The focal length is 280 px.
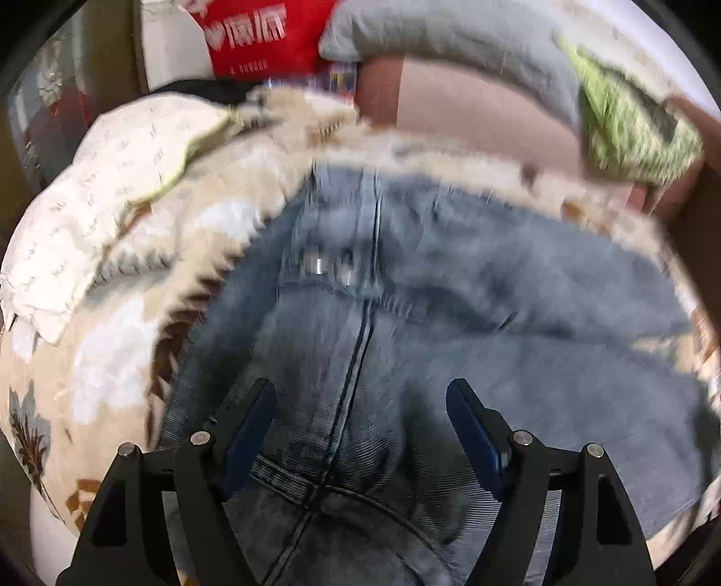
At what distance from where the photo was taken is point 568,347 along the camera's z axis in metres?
0.162

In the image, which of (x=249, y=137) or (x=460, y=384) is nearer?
(x=460, y=384)

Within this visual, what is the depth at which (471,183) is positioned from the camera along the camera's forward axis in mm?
325

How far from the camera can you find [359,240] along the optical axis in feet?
0.621

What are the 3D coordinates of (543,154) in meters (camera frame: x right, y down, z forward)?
(0.401, -0.337, 0.431)

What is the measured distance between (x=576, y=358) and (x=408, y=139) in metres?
0.427

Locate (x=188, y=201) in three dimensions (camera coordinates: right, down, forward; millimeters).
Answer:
(-154, -97, 200)

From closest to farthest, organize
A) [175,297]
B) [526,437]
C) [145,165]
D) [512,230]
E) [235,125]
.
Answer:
[526,437]
[175,297]
[512,230]
[145,165]
[235,125]

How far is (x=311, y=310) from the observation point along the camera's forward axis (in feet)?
0.510

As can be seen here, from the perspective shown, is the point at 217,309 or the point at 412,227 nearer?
the point at 217,309

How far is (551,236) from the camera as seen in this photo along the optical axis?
252 mm

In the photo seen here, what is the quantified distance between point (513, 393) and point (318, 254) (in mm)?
155

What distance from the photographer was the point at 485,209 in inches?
7.83

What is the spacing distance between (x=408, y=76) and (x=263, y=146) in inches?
15.04

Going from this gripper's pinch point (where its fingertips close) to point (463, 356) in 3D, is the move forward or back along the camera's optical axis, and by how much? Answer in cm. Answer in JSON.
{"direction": "forward", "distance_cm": 2.3}

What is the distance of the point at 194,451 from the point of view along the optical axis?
0.204ft

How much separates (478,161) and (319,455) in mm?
475

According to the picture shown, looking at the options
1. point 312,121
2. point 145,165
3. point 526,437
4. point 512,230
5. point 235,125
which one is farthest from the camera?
point 312,121

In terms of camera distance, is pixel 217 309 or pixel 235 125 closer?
pixel 217 309

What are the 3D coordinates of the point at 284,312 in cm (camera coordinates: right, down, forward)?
(-4.4, 0.2, 15.7)

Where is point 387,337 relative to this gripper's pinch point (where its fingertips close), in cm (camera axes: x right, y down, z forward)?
(1.5, -2.0, 1.9)

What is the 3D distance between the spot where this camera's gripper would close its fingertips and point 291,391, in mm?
33

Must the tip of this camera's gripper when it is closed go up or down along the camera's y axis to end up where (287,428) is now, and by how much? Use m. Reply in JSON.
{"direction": "down", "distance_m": 0.019}

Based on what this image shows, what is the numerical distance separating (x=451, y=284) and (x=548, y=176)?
1.583ft

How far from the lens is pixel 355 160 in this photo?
0.333 m

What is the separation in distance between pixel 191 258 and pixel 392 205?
15.7 centimetres

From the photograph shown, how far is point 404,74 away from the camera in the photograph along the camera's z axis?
40.4cm
